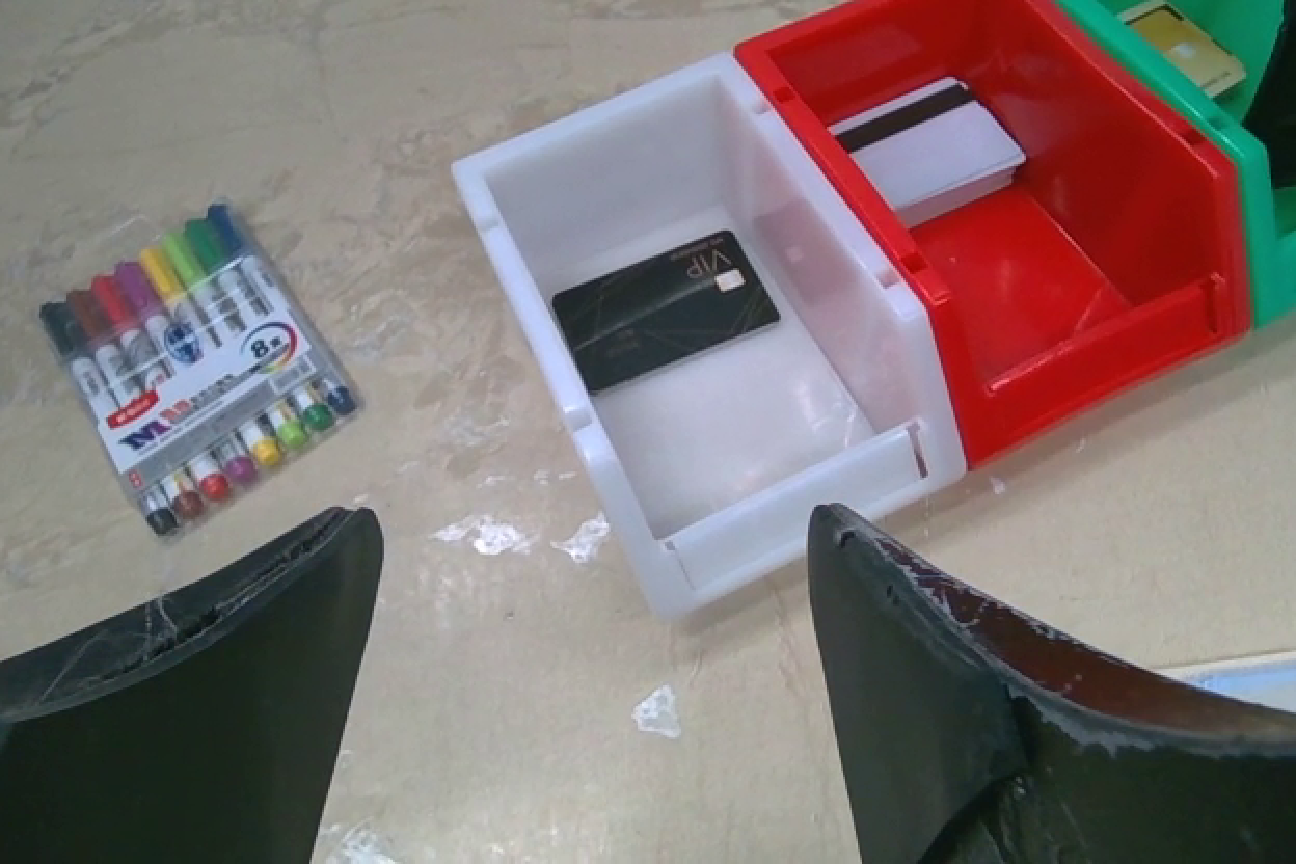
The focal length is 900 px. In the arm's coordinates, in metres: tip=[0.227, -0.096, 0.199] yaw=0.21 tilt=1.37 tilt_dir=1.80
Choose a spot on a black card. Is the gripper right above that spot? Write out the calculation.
Black card: at (676, 304)
Spot straight below the gripper: (683, 724)
Error right in the picture: about 0.002 m
Error up in the picture: about 0.169 m
Picture right, in the arm's axes = (cos(yaw), sin(yaw)) = (cos(0.21), sin(0.21)) = (0.978, 0.208)
Picture up, in the arm's axes = (-sin(yaw), cos(yaw)) = (-0.208, 0.978)
Move = error right * picture right + error up * picture up = 0.002 * (0.978, 0.208) + 0.169 * (-0.208, 0.978) = (-0.033, 0.166) m
Goal = tip + move = (0.227, -0.096) + (-0.033, 0.166) = (0.194, 0.070) m
Length of the move = sqrt((-0.033)^2 + 0.166^2) = 0.169 m
Lined up (within 0.02 m)? 0.169 >= 0.02, so no
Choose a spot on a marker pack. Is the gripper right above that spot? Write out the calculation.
Marker pack: at (210, 381)
Spot straight below the gripper: (683, 724)
Error right in the picture: about -0.199 m
Error up in the picture: about 0.142 m
Picture right, in the arm's axes = (cos(yaw), sin(yaw)) = (cos(0.21), sin(0.21)) = (0.978, 0.208)
Picture up, in the arm's axes = (-sin(yaw), cos(yaw)) = (-0.208, 0.978)
Move = error right * picture right + error up * picture up = -0.199 * (0.978, 0.208) + 0.142 * (-0.208, 0.978) = (-0.224, 0.097) m
Goal = tip + move = (0.227, -0.096) + (-0.224, 0.097) = (0.003, 0.001) m
Length of the move = sqrt((-0.224)^2 + 0.097^2) = 0.244 m
Lined up (within 0.02 m)? 0.244 >= 0.02, so no
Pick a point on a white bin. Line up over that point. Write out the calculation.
White bin: at (790, 422)
Spot straight below the gripper: (683, 724)
Error right in the picture: about 0.046 m
Error up in the picture: about 0.112 m
Picture right, in the arm's axes = (cos(yaw), sin(yaw)) = (cos(0.21), sin(0.21)) = (0.978, 0.208)
Picture up, in the arm's axes = (-sin(yaw), cos(yaw)) = (-0.208, 0.978)
Move = error right * picture right + error up * picture up = 0.046 * (0.978, 0.208) + 0.112 * (-0.208, 0.978) = (0.022, 0.119) m
Goal = tip + move = (0.227, -0.096) + (0.022, 0.119) = (0.249, 0.023) m
Length of the move = sqrt(0.022^2 + 0.119^2) = 0.121 m
Lined up before the move (within 0.02 m)? 0.121 >= 0.02, so no
